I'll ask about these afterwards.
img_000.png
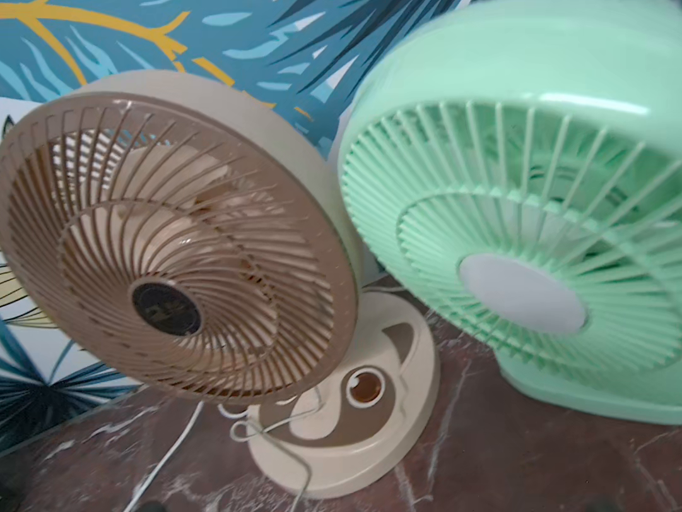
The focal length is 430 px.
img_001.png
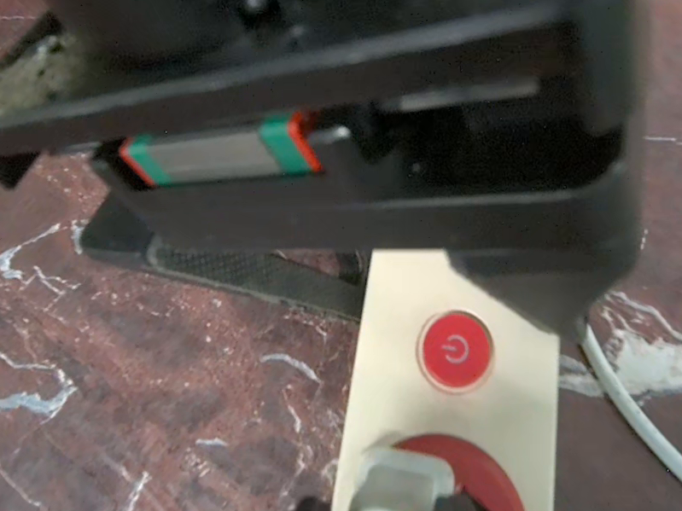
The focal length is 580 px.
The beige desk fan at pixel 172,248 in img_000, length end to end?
343 mm
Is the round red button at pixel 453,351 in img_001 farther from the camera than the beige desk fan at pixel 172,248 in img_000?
no
